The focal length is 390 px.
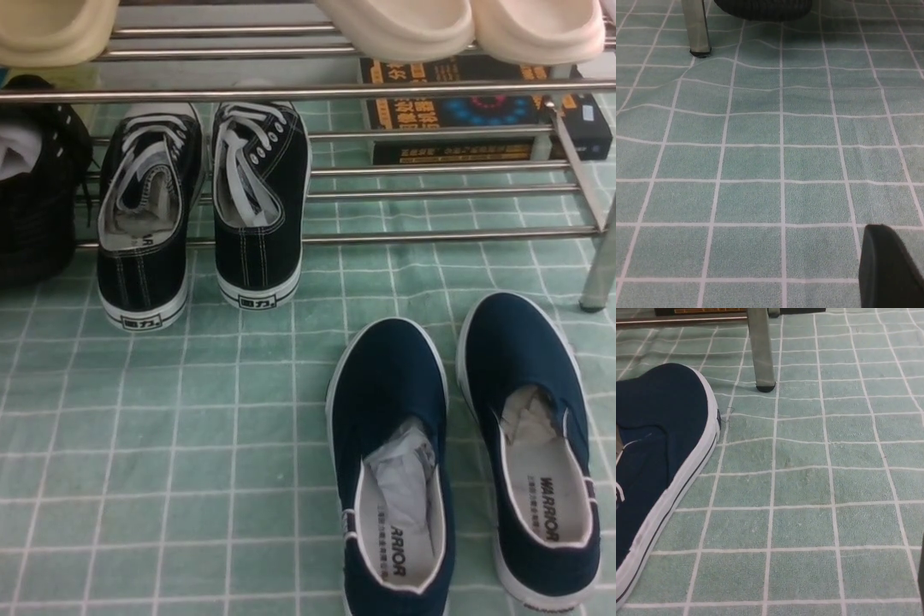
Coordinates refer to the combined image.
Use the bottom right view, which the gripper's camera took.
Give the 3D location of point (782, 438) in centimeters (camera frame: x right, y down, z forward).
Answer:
(1.2, -2.2, 36.1)

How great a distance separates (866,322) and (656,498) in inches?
15.85

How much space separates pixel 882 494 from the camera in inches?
11.73

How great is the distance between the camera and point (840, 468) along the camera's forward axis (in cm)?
32.4

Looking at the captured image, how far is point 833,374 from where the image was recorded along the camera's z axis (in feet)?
1.450

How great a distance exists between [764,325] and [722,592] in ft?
0.805

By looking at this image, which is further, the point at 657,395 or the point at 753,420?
the point at 753,420

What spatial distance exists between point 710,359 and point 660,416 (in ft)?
0.700

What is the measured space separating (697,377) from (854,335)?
24.6 centimetres

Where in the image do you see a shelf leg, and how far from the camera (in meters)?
(761, 351), 0.391 meters

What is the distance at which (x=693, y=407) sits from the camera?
0.340 meters

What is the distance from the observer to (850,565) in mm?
253

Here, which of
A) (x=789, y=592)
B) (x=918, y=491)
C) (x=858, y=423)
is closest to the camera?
(x=789, y=592)

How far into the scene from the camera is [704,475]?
334 mm

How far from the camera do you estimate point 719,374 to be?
46.4 cm

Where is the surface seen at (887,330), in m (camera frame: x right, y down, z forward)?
(0.157, -0.176, 0.516)

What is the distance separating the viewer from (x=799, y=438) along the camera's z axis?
14.21 inches

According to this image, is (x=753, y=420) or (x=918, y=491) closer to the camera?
(x=918, y=491)
